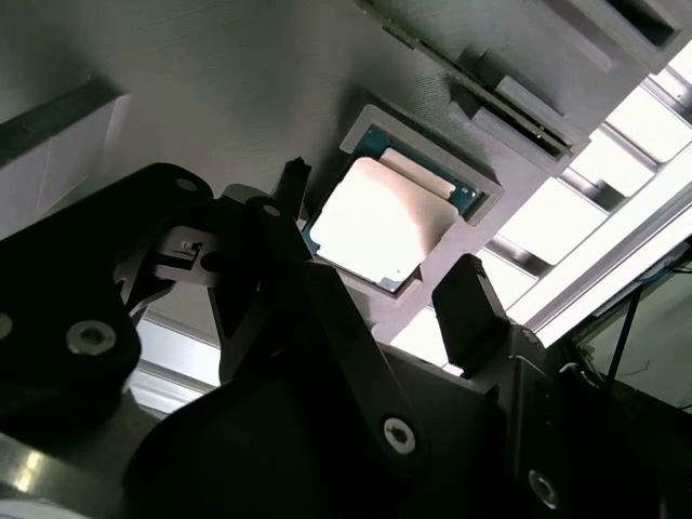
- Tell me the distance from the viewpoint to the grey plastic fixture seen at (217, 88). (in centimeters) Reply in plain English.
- About 14.0 centimetres from the camera.
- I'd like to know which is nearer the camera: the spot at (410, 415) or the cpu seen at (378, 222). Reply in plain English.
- Closer: the spot at (410, 415)
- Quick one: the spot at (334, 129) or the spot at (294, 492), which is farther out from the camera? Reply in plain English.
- My answer is the spot at (334, 129).
